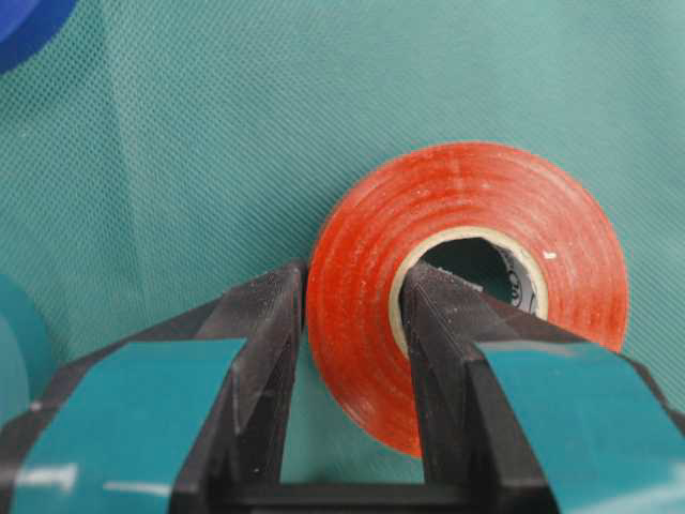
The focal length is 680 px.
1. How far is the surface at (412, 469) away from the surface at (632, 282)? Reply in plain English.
My estimate is 8.0 cm.
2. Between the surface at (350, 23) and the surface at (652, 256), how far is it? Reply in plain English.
Around 10.4 cm.
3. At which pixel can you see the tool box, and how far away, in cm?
I can't spot any tool box.
